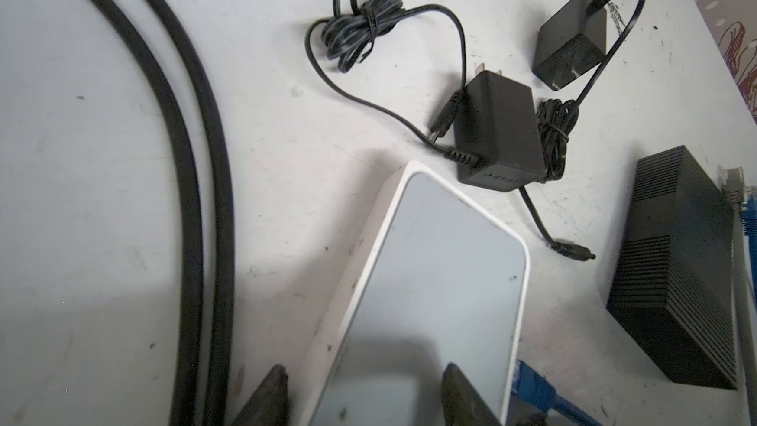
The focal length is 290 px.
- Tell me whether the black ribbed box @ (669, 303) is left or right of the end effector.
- Right.
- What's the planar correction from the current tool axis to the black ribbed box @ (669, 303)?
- Right: 0.163 m, down: 0.022 m.
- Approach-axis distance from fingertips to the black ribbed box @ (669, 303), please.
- 0.054 m.
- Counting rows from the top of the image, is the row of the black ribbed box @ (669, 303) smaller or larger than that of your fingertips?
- Smaller.
